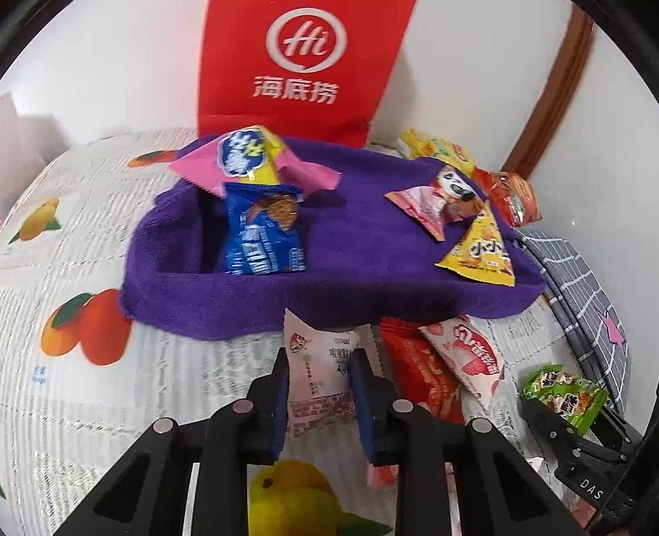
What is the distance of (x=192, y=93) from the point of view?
299 millimetres

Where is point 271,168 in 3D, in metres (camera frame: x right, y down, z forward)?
(-0.041, -0.071, 0.176)

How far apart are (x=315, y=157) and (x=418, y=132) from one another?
0.238 meters

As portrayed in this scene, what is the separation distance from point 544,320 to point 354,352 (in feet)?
0.881

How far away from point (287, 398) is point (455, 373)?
0.102m

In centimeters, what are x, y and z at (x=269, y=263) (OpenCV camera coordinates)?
(-3.8, -0.3, 16.5)

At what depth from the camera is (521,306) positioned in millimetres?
208

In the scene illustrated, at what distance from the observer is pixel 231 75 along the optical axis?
22.1 cm

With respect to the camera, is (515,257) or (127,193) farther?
(515,257)

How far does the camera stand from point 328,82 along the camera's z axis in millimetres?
255

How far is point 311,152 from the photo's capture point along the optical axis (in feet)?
0.907

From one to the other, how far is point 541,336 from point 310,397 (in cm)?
25.9

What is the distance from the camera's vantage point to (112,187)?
20.2cm

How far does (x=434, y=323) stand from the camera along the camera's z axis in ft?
0.562

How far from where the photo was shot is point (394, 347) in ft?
0.443

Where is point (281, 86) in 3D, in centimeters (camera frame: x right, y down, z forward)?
(-5.2, -20.7, 24.7)

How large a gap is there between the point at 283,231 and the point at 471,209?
196 mm

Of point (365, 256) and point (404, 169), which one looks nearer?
point (365, 256)

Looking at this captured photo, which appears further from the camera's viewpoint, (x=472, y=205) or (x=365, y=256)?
(x=472, y=205)

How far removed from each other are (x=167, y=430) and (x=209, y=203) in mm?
164

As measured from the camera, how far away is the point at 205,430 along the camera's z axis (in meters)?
0.059

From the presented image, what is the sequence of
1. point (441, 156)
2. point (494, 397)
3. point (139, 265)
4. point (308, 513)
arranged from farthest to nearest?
point (441, 156)
point (494, 397)
point (139, 265)
point (308, 513)

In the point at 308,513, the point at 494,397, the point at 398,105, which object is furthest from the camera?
the point at 398,105
